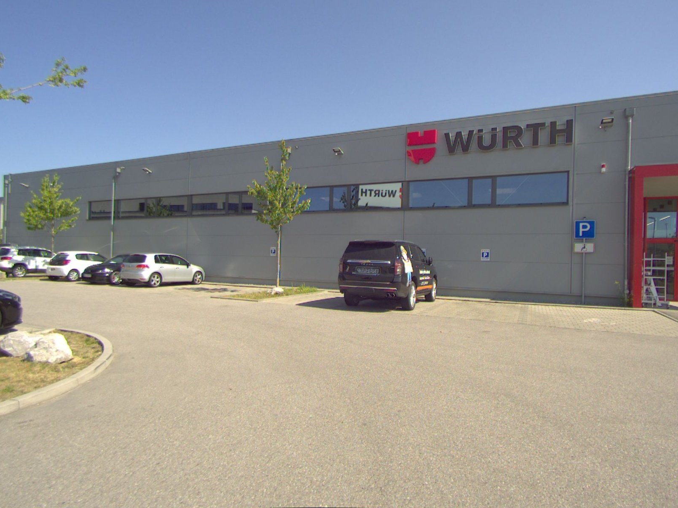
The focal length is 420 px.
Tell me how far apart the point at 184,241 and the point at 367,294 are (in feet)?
44.9

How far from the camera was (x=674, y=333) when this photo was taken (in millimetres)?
8728

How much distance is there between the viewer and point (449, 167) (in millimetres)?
16699

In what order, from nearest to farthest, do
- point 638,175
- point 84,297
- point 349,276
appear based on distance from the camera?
point 349,276
point 84,297
point 638,175

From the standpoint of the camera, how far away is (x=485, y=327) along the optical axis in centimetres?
881

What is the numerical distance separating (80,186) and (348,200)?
1774cm

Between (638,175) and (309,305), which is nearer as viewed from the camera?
(309,305)

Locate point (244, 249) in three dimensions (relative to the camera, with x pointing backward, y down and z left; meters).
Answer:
(-20.63, -0.21, 4.72)

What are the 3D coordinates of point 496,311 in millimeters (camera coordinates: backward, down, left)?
(-11608, 1505, -4297)

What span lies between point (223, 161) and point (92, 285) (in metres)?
8.61

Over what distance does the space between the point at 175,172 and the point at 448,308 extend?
1721 cm

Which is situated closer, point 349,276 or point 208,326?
point 208,326

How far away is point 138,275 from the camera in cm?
1719

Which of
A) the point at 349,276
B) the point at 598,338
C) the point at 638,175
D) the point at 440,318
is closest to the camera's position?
the point at 598,338

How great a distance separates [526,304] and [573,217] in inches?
149

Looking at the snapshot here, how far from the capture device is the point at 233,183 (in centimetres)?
2099

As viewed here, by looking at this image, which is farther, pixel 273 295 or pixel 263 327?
pixel 273 295

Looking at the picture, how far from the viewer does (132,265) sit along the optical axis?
56.8 feet

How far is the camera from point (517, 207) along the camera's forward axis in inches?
617

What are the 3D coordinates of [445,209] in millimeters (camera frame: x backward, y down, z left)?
(-16723, -1690, -4206)

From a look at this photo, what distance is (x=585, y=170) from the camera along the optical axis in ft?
48.6

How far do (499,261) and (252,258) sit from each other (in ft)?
36.9

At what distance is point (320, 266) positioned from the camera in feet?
62.0
